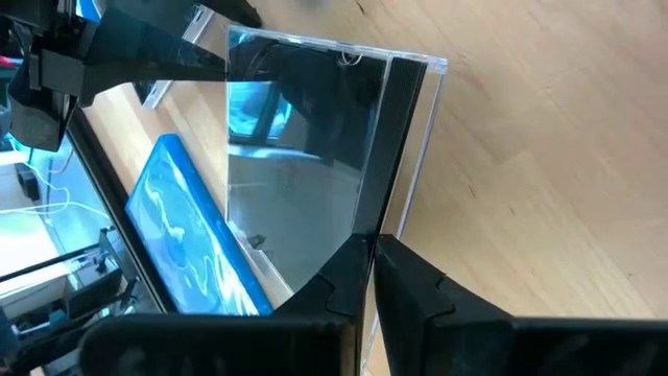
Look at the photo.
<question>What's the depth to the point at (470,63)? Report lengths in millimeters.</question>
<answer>Approximately 129 millimeters.</answer>
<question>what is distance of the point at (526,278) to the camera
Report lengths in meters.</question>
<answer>Approximately 0.134 meters.</answer>
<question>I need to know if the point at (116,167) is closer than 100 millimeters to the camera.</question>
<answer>No.</answer>
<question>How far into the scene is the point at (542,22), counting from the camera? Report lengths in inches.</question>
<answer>Approximately 4.4 inches.</answer>
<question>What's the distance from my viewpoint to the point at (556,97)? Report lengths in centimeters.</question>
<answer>Approximately 11.4 centimeters.</answer>
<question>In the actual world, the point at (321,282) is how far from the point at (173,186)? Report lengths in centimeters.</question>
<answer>Approximately 20.8 centimeters.</answer>
